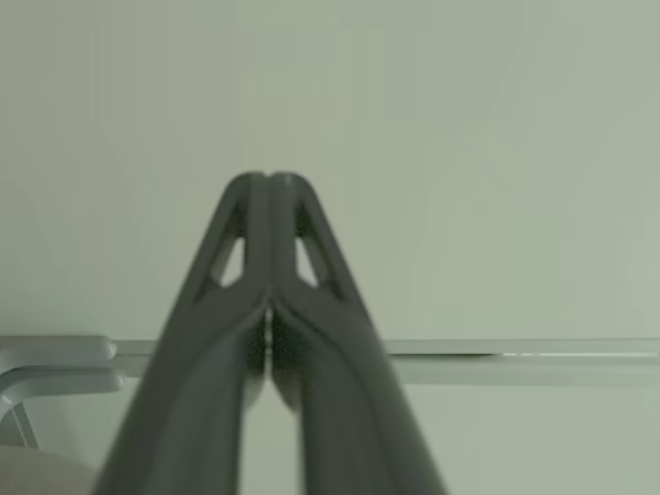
Operator: Not the pixel distance, the real one: how far is the surface at column 657, row 227 from the surface at column 653, row 319? In mm, please. No need to be exact. Leave out the unit.
Robot: 133
Operator: Tell me the distance from the camera to the surface at column 545, row 118. In mm, please. No need to be exact. Leave out the unit.
Robot: 727
Operator: Need to know the nearer one: the surface at column 133, row 93 or the surface at column 408, row 293.
Robot: surface at column 133, row 93
Operator: What's the depth of the surface at column 89, row 163 in this frame? In mm, please. No need to be exact. Leave out the unit.
Robot: 754
